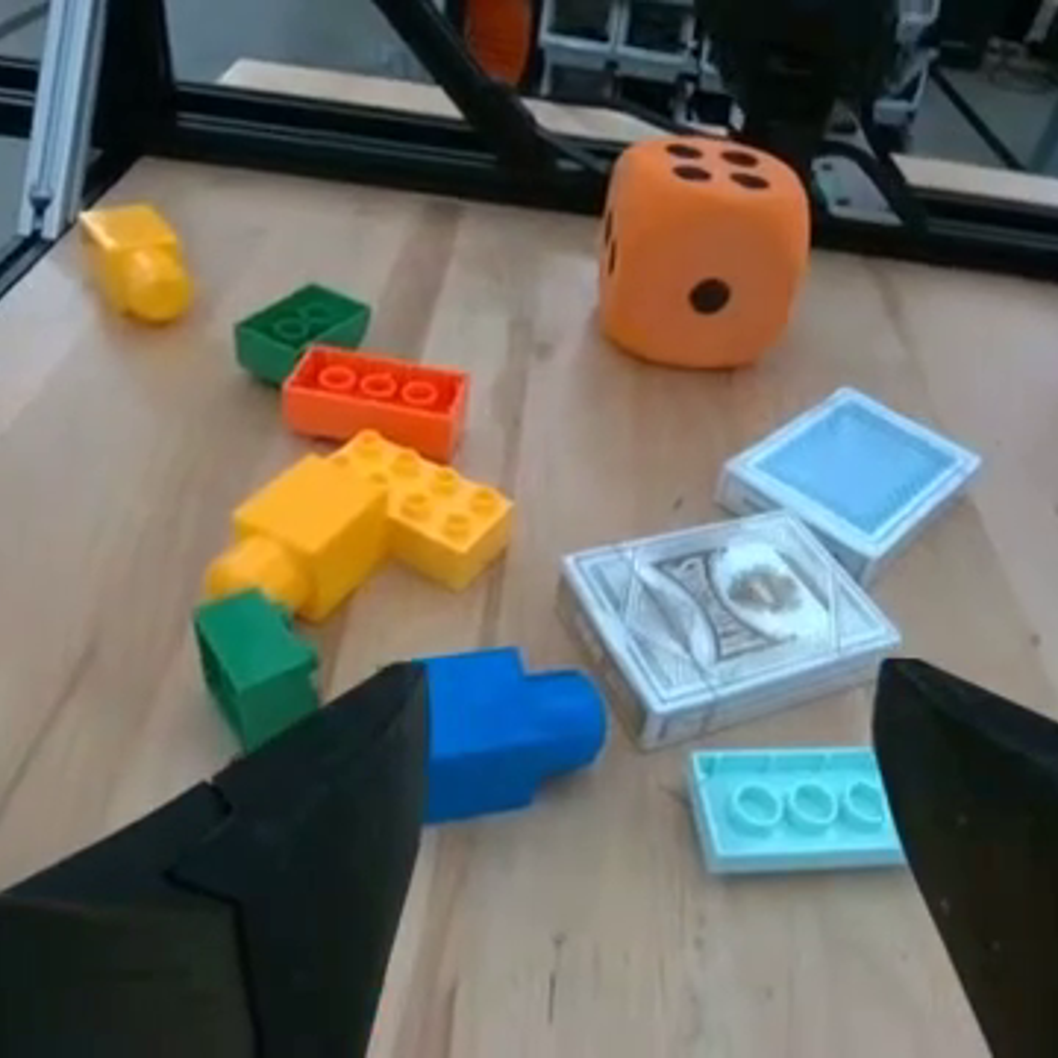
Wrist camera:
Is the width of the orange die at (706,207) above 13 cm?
No
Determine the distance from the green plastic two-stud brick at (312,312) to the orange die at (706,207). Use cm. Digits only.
16.7
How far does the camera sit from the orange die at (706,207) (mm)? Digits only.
385
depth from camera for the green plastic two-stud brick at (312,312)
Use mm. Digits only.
393
